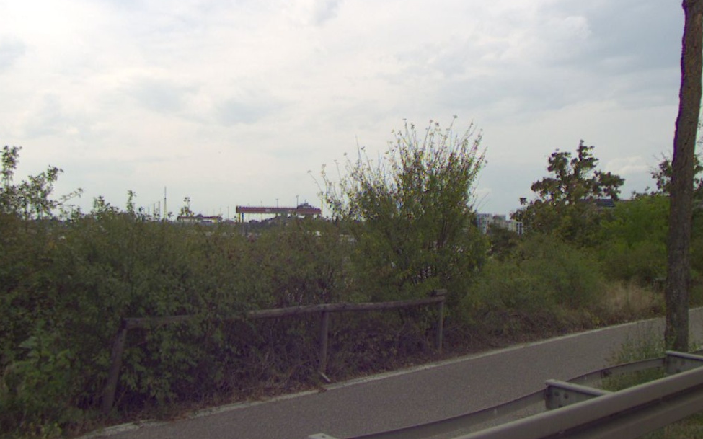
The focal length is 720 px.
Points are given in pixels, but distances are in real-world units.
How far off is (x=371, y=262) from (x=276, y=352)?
236 centimetres

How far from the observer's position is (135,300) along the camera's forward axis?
209 inches

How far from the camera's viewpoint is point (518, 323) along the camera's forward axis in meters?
11.1

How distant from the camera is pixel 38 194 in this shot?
651 cm

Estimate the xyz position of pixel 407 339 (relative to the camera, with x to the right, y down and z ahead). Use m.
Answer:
(0.64, 1.36, 8.47)

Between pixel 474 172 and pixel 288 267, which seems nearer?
pixel 288 267

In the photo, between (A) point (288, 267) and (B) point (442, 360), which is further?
(B) point (442, 360)

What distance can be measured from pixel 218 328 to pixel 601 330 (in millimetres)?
8156

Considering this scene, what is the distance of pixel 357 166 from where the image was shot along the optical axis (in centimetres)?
921

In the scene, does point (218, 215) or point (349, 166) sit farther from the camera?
point (349, 166)

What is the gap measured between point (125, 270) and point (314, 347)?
96.9 inches

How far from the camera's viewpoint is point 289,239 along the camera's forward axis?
7.22 meters

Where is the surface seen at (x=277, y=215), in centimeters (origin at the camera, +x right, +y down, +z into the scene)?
(-84, -5, 814)

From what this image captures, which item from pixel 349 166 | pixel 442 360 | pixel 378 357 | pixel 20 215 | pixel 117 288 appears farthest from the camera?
pixel 349 166

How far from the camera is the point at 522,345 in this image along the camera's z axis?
10.2 metres

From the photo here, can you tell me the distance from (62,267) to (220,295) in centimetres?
135

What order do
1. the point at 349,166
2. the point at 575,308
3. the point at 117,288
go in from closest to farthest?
the point at 117,288 < the point at 349,166 < the point at 575,308

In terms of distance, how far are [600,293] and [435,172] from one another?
6819mm

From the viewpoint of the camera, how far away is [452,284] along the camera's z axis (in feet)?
32.0

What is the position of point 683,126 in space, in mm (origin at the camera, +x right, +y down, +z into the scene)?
(3085, -832, 7152)

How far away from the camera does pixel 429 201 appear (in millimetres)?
9498

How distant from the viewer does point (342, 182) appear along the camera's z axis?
9.52 metres

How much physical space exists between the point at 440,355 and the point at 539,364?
46.0 inches
